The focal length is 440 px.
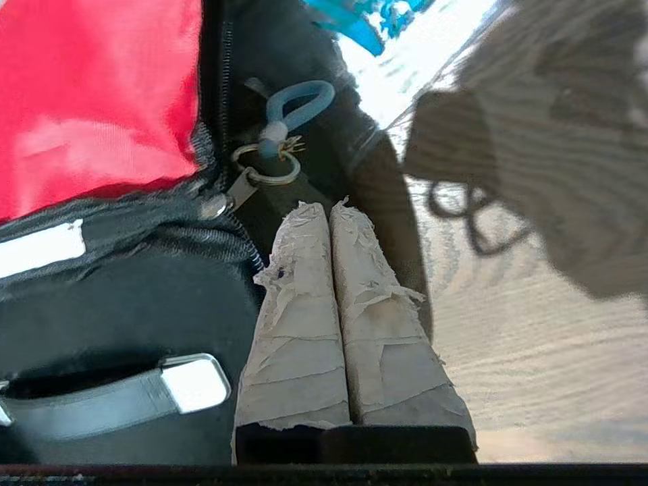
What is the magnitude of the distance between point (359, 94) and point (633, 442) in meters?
0.330

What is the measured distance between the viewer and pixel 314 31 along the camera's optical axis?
0.268m

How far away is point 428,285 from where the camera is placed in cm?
33.0

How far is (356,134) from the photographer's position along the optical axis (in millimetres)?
293

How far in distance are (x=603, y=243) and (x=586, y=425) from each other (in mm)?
155

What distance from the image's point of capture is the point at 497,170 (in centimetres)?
28.4

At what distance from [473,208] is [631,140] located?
0.092 metres

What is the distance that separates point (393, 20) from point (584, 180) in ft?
0.493

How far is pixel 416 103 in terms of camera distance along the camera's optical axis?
0.277 m

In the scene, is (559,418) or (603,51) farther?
(559,418)

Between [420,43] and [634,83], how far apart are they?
0.383 feet

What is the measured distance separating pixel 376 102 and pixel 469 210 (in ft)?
0.310

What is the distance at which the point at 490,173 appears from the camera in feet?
0.937

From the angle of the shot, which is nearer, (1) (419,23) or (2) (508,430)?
(1) (419,23)

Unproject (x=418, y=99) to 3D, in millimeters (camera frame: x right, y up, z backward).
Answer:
(58, 89, -275)

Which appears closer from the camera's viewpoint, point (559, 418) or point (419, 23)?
point (419, 23)

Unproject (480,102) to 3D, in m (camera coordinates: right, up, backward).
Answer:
(0.094, 0.084, -0.270)

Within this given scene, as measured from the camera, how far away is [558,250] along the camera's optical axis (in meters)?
0.298

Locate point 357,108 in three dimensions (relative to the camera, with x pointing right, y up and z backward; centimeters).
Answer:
(2.1, 8.7, -28.5)

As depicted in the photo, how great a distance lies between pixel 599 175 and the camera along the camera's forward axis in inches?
10.77

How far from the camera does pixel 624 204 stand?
277 mm
